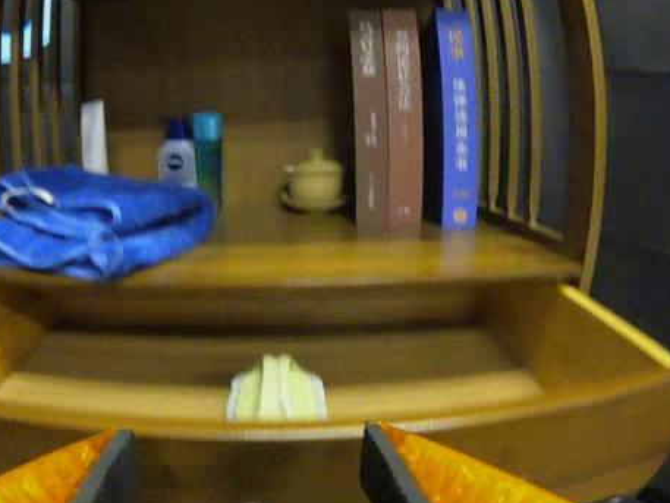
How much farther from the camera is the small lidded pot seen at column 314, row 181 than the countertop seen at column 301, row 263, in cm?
Around 18.9 cm.
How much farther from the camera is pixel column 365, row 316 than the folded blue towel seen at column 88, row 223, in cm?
Around 16.3 cm.
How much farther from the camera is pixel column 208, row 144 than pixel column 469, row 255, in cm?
Around 15.3 cm.
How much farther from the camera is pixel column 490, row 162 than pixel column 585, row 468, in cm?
Around 31.9 cm.
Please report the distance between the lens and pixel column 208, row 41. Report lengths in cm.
Around 58.6 cm.
